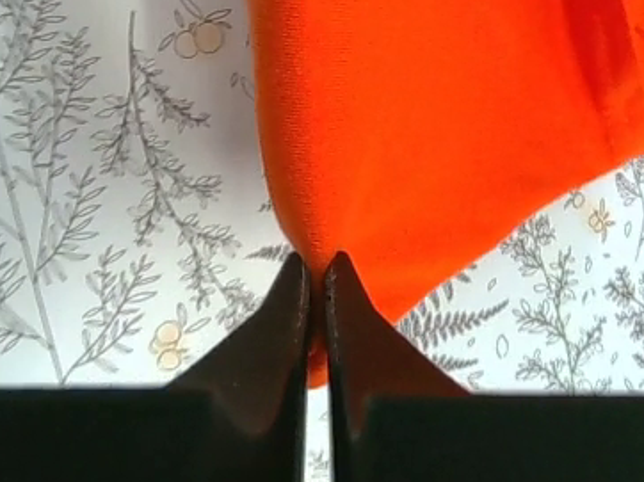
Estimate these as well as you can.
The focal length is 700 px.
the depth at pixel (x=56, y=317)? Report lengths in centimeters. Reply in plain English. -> Approximately 24.0 cm.
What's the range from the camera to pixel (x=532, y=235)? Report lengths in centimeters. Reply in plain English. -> Its depth is about 28.6 cm.
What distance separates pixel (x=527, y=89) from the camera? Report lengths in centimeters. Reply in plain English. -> Roughly 25.2 cm from the viewpoint.
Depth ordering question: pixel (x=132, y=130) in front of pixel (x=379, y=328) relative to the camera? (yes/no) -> no
